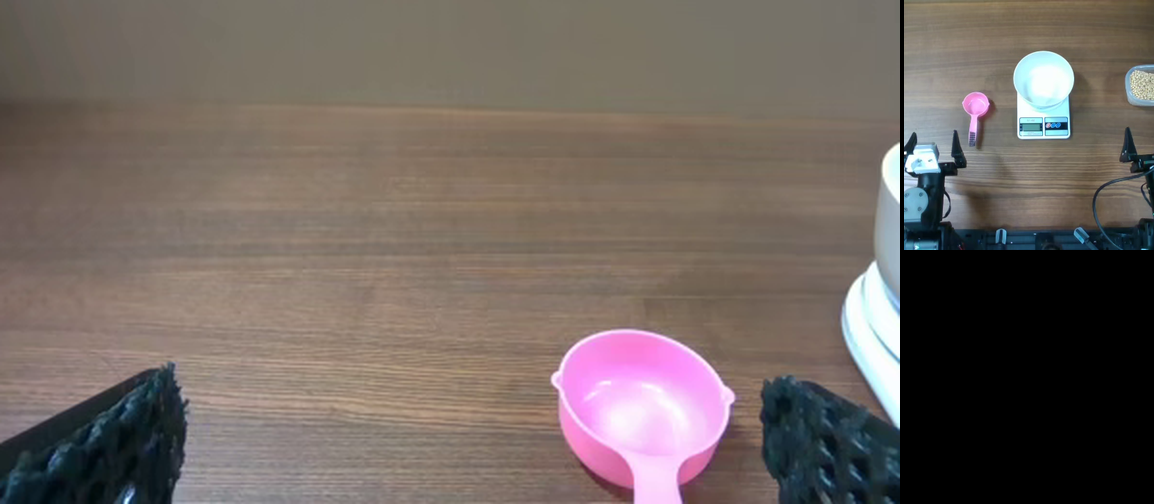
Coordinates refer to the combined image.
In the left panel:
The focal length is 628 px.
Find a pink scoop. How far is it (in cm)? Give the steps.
Location: (642, 411)
Edge pixels: (559, 398), (710, 457)
Size in the image = √((710 - 559)² + (457 - 398)²) = 162 px
Real size ≈ 7.0 cm
Distance = focal length · real size / size in the image = 628 · 7.0 / 162 = 27.1 cm
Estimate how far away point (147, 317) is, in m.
0.353
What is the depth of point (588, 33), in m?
0.581
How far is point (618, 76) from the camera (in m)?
0.601
